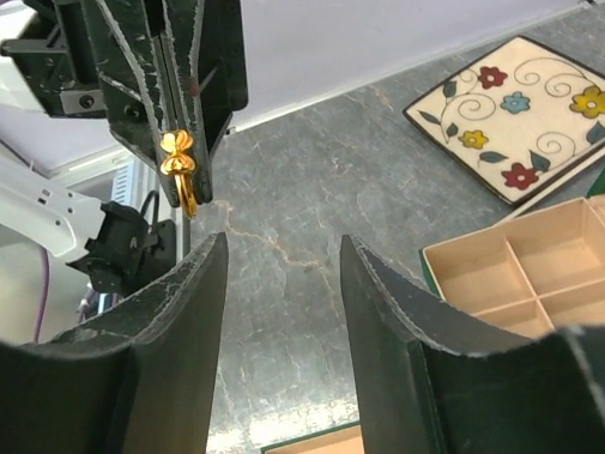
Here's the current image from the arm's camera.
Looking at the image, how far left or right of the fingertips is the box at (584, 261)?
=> right by 30.1 centimeters
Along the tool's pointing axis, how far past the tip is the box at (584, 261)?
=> 15.9 centimeters
